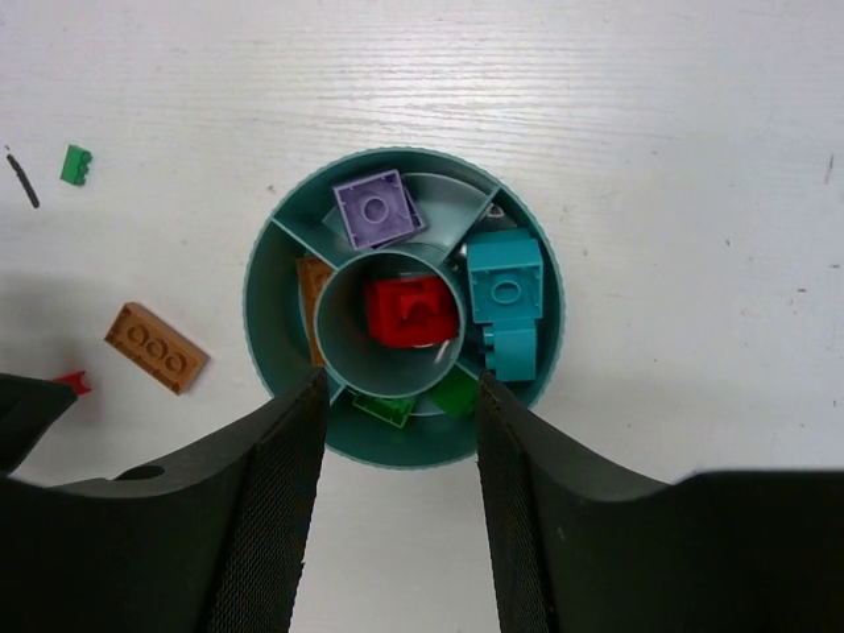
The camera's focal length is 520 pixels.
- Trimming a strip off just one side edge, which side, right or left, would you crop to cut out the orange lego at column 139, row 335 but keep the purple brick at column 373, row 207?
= left
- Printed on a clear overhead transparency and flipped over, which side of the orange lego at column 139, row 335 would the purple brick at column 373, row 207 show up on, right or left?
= left
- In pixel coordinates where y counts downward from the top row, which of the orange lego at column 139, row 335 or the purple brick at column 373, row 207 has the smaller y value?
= the purple brick
